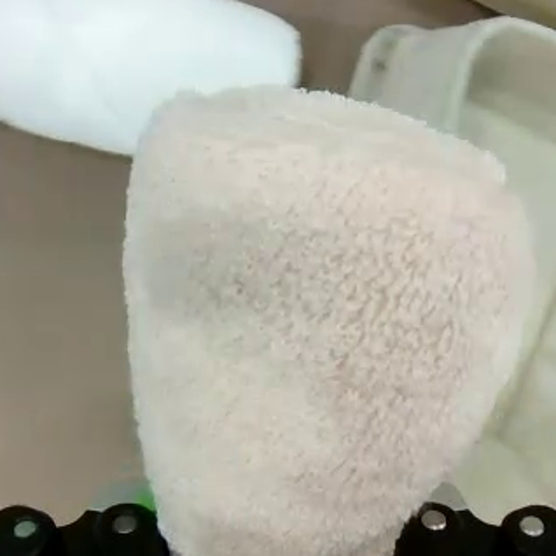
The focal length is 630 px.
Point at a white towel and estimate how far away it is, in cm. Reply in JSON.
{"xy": [70, 53], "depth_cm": 25.2}
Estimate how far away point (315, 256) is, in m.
0.083
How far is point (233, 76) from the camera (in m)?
0.271
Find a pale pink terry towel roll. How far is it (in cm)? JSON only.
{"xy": [327, 257], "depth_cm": 8.2}
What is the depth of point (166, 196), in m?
0.087
